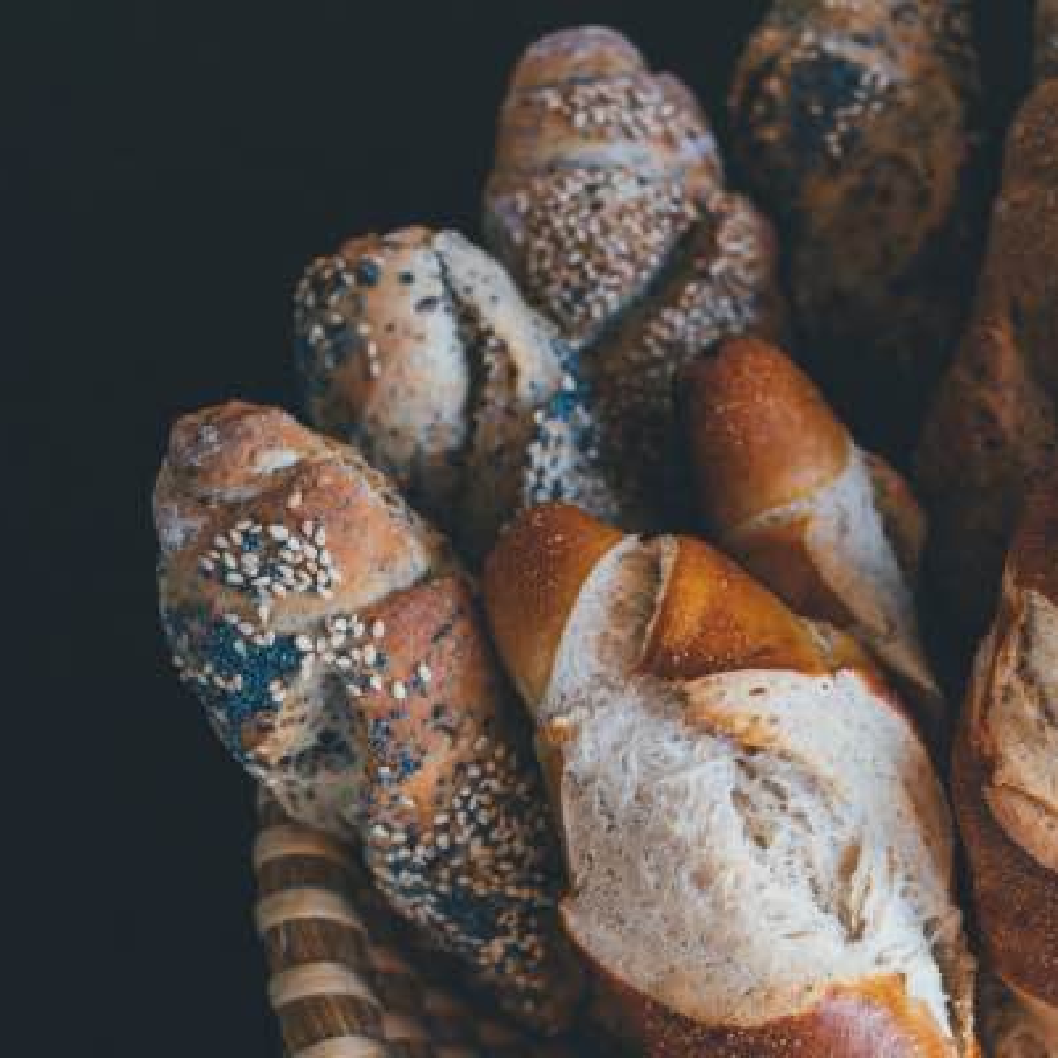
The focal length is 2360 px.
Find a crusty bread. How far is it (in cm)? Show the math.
Pixel: (363, 686)
Edge pixels: (194, 416), (564, 1019)
Span in pixels = sqrt((564 - 194)**2 + (1019 - 416)**2) = 707 px
True span ~ 14.4 cm
Depth = focal length * true span / span in pixels = 2360 * 14.4 / 707 = 48.1 cm
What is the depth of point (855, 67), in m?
0.548
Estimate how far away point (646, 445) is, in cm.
54.7
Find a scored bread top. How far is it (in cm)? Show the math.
Pixel: (731, 805)
Edge pixels: (540, 509), (900, 1054)
Span in pixels = sqrt((900 - 540)**2 + (1054 - 509)**2) = 653 px
True span ~ 12.6 cm
Depth = focal length * true span / span in pixels = 2360 * 12.6 / 653 = 45.5 cm
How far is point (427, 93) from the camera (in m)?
0.640
